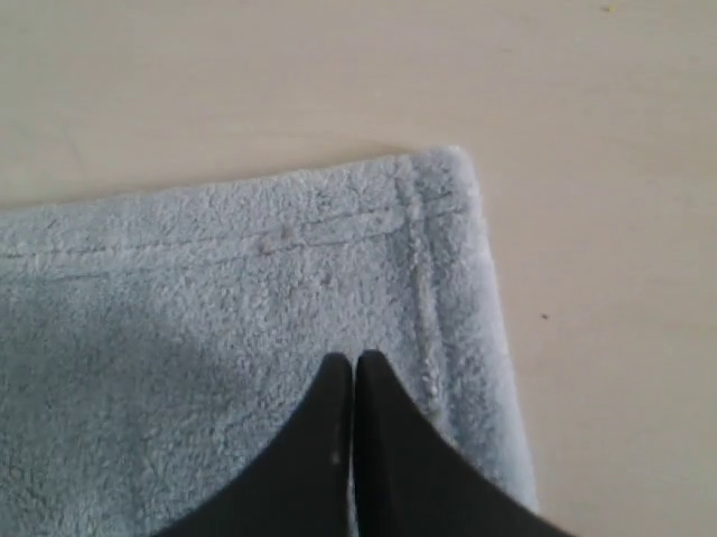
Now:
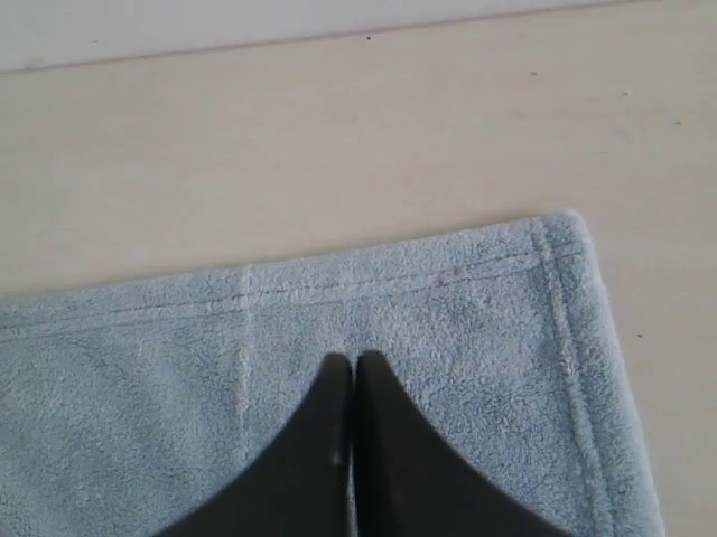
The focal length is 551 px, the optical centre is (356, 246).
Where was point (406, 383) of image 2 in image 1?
[191, 408]
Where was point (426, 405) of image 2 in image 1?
[219, 446]
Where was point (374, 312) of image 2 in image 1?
[157, 294]
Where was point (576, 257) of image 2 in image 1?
[455, 218]
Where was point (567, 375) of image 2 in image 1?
[431, 396]
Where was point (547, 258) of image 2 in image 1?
[415, 217]
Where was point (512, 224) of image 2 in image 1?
[370, 163]
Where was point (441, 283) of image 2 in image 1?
[262, 251]
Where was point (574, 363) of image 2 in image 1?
[442, 378]
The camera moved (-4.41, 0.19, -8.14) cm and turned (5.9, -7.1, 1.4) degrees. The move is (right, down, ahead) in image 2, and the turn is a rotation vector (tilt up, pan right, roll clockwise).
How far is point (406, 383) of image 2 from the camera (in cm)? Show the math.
In image 1: (191, 408)
Lens distortion: small
Without the rotation = (191, 408) rotated by (-5.9, 7.1, -1.4) degrees = (263, 469)
Parallax in x = 263 - 406 = -143 px
Pixels from centre = 263 - 356 = -93 px
Depth = (focal length * move right - pixels from centre * move ahead) / parallax = (551 * (-4.41) - (-93) * (-8.14)) / (-143) = (-2429.91 - 757.02) / (-143) = -3186.93 / (-143) = 22.3 cm
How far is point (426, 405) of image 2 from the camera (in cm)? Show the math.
In image 1: (219, 446)
Lens distortion: small
Without the rotation = (219, 446) rotated by (-5.9, 7.1, -1.4) degrees = (291, 510)
Parallax in x = 291 - 426 = -135 px
Pixels from centre = 291 - 356 = -65 px
Depth = (focal length * move right - pixels from centre * move ahead) / parallax = (551 * (-4.41) - (-65) * (-8.14)) / (-135) = (-2429.91 - 529.1) / (-135) = -2959.01 / (-135) = 21.9 cm
